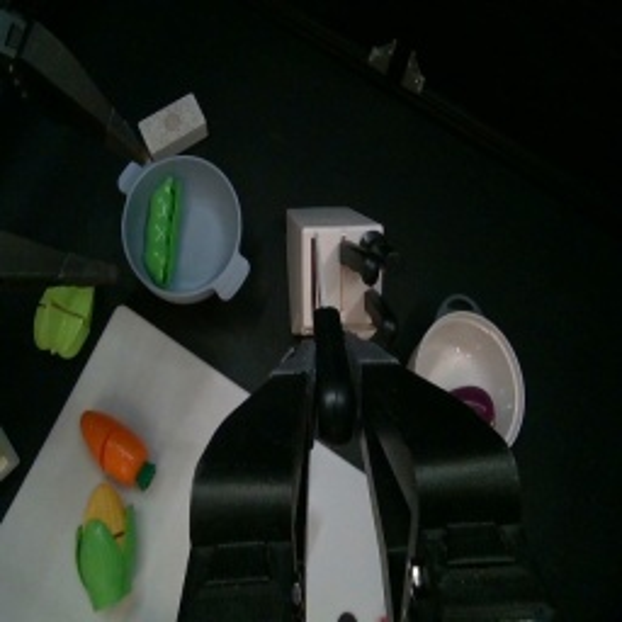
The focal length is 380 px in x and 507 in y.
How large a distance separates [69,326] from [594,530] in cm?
59.0

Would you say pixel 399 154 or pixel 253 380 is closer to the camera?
pixel 253 380

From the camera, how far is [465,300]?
422 millimetres

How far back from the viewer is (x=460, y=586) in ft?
0.212

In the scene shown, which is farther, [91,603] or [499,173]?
[499,173]

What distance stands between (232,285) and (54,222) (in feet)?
0.763

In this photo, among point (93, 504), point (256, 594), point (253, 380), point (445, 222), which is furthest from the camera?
point (445, 222)

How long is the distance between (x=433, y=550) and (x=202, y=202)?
43.3 centimetres

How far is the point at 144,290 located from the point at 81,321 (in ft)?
0.233

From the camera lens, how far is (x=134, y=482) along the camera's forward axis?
0.379 meters

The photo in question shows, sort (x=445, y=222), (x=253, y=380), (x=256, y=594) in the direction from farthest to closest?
1. (x=445, y=222)
2. (x=253, y=380)
3. (x=256, y=594)

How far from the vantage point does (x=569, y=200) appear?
525 millimetres

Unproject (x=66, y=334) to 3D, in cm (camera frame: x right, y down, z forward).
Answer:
(-24.6, 1.9, 37.8)

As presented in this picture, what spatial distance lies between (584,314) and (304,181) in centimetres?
38.7

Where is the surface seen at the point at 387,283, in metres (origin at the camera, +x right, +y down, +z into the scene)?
(0.092, -0.024, 0.472)

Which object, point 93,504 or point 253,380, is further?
point 253,380

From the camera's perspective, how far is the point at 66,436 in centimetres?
38.4

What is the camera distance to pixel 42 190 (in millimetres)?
449

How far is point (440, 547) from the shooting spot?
0.228 feet

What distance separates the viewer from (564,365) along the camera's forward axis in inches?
18.57

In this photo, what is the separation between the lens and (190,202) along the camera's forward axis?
17.84 inches

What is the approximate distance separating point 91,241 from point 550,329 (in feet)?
1.862

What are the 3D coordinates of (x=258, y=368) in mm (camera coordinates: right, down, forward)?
(-61, 50, 429)
